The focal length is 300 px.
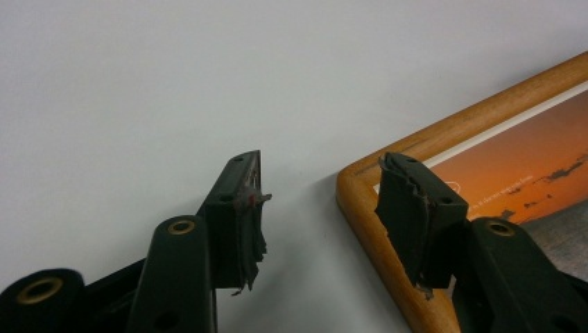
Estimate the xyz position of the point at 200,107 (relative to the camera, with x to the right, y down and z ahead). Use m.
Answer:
(-0.054, -0.034, 0.173)

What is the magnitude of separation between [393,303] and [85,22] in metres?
0.250

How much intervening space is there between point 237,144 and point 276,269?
69 mm

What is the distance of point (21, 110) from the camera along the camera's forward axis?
0.511 feet

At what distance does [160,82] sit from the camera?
179mm

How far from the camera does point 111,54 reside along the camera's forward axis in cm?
18.7

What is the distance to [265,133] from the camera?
0.552 feet

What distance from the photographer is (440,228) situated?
0.237 ft

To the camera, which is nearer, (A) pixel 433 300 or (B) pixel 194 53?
(A) pixel 433 300

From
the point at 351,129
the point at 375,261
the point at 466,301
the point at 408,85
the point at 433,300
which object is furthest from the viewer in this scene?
the point at 408,85

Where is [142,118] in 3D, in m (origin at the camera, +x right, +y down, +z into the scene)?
(-0.083, -0.026, 0.163)

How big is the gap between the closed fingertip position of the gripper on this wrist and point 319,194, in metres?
0.038

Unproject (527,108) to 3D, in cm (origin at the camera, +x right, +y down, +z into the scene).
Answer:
(12.5, -3.1, 16.0)

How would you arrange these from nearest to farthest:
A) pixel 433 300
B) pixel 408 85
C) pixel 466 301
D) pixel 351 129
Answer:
pixel 466 301
pixel 433 300
pixel 351 129
pixel 408 85

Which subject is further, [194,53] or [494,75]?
[494,75]

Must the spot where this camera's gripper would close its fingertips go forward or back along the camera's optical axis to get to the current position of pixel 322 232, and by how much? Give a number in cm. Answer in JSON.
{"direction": "forward", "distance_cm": 2.7}

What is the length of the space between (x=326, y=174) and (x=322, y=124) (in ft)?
0.113

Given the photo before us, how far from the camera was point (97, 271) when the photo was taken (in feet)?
0.391

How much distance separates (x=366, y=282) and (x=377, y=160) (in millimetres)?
53

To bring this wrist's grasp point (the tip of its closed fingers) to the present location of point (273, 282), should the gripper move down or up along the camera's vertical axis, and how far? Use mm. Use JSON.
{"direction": "down", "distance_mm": 41}

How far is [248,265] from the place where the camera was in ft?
0.274

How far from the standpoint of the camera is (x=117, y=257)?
4.84 inches

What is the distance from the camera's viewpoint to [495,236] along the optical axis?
0.065 metres

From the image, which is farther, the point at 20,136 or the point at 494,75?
the point at 494,75

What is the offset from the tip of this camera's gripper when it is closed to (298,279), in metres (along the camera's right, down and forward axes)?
(-0.008, 0.040, 0.014)

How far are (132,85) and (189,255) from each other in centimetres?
15.1
